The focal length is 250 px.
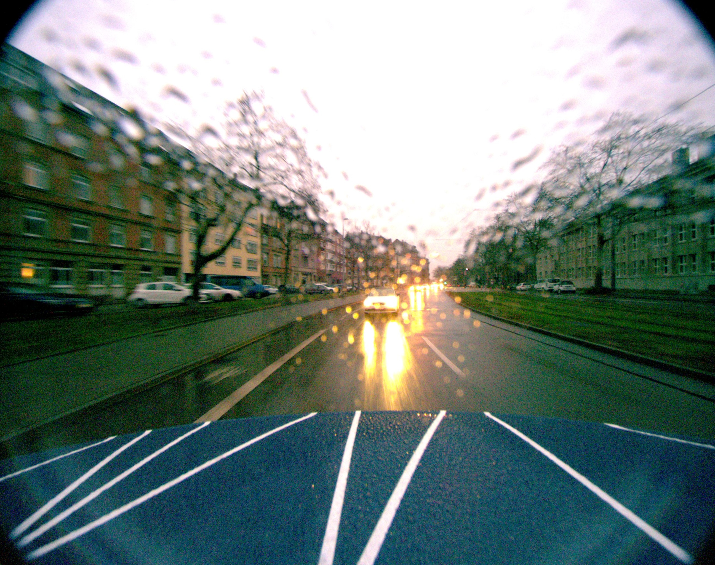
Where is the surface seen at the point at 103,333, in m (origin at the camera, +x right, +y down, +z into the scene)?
(-7.61, 1.45, 7.48)

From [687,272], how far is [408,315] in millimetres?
35230

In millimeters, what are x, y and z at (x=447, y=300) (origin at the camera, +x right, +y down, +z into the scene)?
(7534, 1310, 21426)

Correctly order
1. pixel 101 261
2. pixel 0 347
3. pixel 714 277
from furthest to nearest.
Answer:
pixel 714 277, pixel 101 261, pixel 0 347

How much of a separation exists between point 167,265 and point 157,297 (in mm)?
15092

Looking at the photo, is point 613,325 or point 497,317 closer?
point 613,325

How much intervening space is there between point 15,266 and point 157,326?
1743 centimetres

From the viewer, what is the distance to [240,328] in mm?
9275

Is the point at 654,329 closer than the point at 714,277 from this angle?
Yes

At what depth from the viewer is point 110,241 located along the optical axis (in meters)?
21.5

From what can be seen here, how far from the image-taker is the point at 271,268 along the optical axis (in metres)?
43.4

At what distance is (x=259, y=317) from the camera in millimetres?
12093

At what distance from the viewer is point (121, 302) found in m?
21.4

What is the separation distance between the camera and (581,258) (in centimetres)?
4601

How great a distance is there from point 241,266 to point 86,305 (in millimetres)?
28001

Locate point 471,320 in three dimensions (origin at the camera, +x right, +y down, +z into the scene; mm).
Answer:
(4690, 1496, 10512)

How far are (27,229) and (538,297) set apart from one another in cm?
3824

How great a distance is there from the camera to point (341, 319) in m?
12.8

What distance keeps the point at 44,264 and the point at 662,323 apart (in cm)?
3394

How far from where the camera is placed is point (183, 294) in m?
14.2

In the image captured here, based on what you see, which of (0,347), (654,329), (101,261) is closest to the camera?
(0,347)

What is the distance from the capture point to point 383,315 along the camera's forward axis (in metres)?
13.4

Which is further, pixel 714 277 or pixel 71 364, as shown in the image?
pixel 714 277
